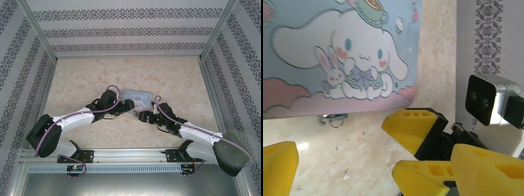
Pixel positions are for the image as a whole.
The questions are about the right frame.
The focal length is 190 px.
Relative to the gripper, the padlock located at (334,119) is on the left.
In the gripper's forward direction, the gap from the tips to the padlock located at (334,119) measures 0.104m.
